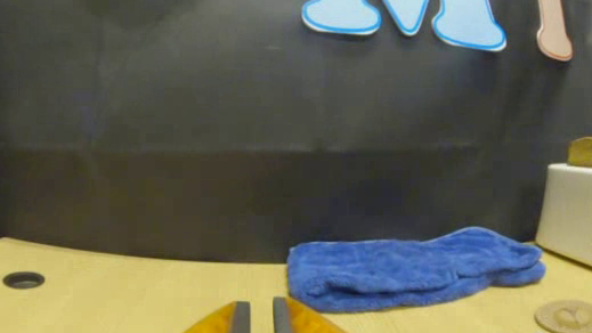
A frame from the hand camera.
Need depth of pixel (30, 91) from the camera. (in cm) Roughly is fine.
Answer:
approx. 44 centimetres
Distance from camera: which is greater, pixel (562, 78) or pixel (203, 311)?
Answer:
pixel (562, 78)
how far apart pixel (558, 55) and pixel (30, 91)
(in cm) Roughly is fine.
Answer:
approx. 101 centimetres
